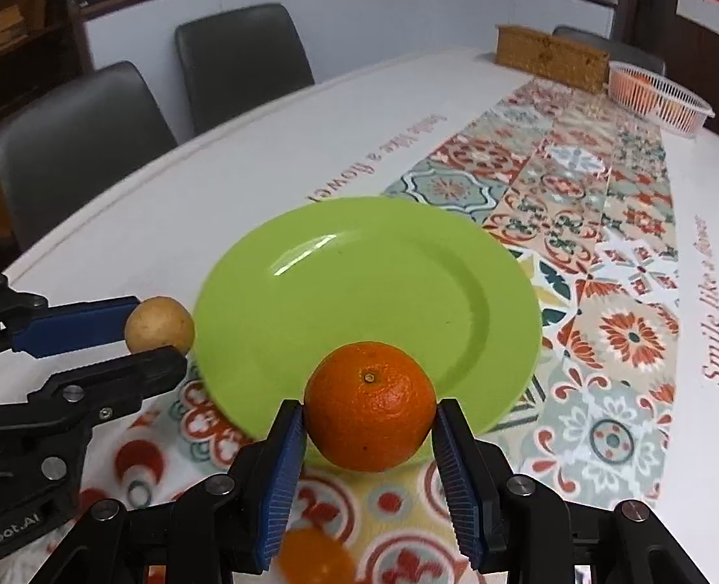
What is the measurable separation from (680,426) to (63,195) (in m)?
0.95

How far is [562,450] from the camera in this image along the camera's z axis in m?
0.19

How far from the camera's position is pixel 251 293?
10.42 inches

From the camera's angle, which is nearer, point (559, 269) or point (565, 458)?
point (565, 458)

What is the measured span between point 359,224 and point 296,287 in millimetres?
72

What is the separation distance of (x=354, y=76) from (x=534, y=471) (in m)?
0.70

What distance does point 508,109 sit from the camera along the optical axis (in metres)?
0.55

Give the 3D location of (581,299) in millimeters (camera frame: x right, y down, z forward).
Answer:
(166, 5, 268)

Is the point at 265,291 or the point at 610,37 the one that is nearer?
the point at 265,291

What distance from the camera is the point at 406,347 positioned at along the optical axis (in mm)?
238

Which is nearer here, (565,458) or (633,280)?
(565,458)

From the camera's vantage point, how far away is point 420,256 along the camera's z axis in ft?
0.96

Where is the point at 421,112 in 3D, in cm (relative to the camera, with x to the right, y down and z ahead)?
(8.6, -25.5, 52.3)

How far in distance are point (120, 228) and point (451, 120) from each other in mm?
435

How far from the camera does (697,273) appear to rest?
0.29 m

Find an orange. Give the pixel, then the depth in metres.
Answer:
(370, 407), 0.102 metres

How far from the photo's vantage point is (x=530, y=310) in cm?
23.5

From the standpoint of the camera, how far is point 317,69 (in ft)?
3.99
